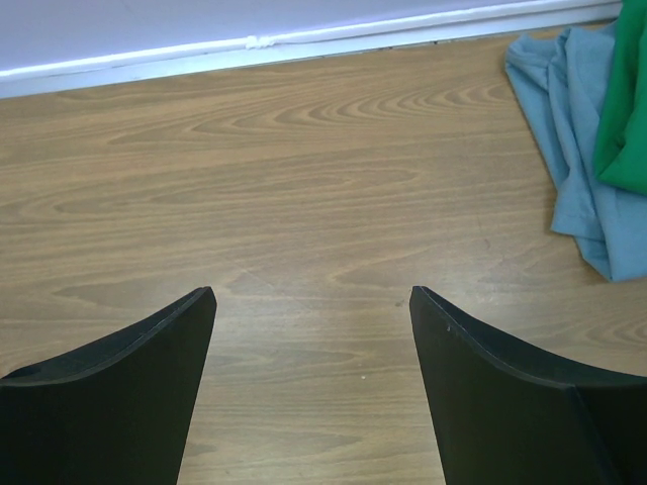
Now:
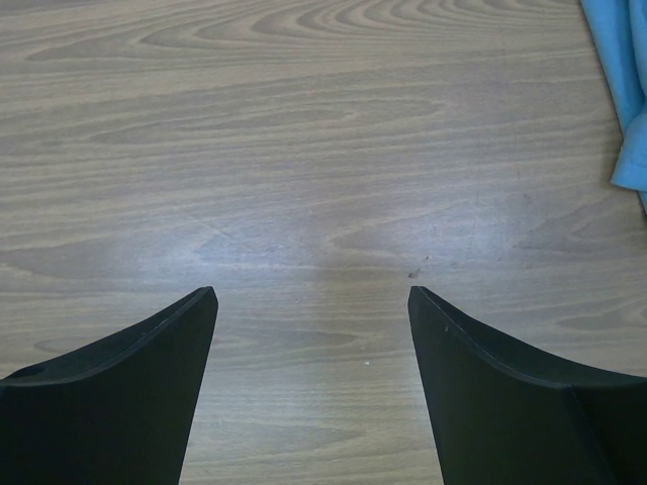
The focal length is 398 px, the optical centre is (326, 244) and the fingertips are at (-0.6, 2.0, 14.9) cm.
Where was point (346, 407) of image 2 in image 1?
[346, 416]
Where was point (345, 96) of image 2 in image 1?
[344, 167]
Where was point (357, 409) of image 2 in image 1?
[355, 417]
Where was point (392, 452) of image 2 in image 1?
[385, 455]
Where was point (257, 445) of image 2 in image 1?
[271, 449]
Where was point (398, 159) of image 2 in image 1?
[385, 213]
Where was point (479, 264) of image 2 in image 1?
[451, 295]
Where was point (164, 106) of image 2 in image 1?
[207, 176]
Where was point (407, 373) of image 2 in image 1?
[396, 385]
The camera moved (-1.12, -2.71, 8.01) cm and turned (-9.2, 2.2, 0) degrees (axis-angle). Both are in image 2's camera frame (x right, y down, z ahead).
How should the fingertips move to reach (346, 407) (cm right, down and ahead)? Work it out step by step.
Match in image 1: (346, 416)
Lens distortion: small
Corrected for the turn = (346, 416) rotated by (9.2, -2.2, 0) degrees = (330, 344)
Shift in y = 344 − 407 = -63 px
Pixels from centre = 344 − 244 = 100 px
Depth = (focal length × move down − pixels from centre × move ahead) / shift = (398 × (-2.71) − 100 × 8.01) / (-63) = (-1078.58 − 801) / (-63) = -1879.58 / (-63) = 29.8 cm
Right of the camera = (x − centre x) × depth / focal length = (346 − 326) × 29.8 / 398 = 1.5 cm
Down from the camera = (y − centre y) × depth / focal length = (407 − 244) × 29.8 / 398 = 12.2 cm
Offset = (right, down, depth) − fingertips = (1.5, 12.2, 29.8) − (-0.6, 2.0, 14.9) = (2.1, 10.2, 14.9) cm
Between the fingers? no
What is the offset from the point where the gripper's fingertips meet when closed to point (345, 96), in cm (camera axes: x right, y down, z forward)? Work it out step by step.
Match in image 1: (344, 167)
Lens distortion: small
Corrected for the turn = (344, 167) rotated by (9.2, -2.2, 0) degrees = (329, 98)
Shift in x = 329 − 345 = -16 px
Pixels from centre = 329 − 326 = 3 px
Depth = (focal length × move right − pixels from centre × move ahead) / shift = (398 × (-1.12) − 3 × 8.01) / (-16) = (-445.76 − 24.03) / (-16) = -469.79 / (-16) = 29.4 cm
Right of the camera = (x − centre x) × depth / focal length = (345 − 326) × 29.4 / 398 = 1.4 cm
Down from the camera = (y − centre y) × depth / focal length = (96 − 244) × 29.4 / 398 = -10.9 cm
Offset = (right, down, depth) − fingertips = (1.4, -10.9, 29.4) − (-0.6, 2.0, 14.9) = (2.0, -12.9, 14.5) cm
Between the fingers? no
